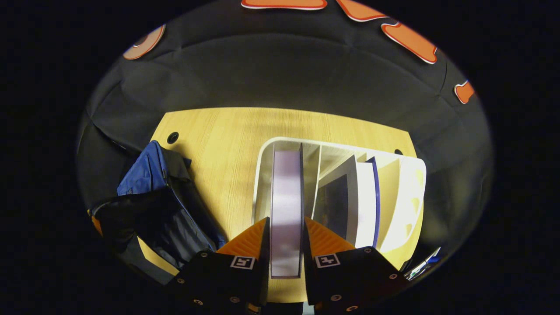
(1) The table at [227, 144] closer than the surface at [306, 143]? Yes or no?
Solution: no
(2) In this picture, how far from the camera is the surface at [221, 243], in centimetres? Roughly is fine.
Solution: 26 cm
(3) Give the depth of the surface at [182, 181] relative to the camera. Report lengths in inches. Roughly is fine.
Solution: 11 in
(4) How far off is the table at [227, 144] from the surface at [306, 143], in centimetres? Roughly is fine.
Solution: 28 cm
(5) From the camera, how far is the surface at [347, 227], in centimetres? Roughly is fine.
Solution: 12 cm
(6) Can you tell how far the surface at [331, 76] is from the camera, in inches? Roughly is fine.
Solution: 10 in
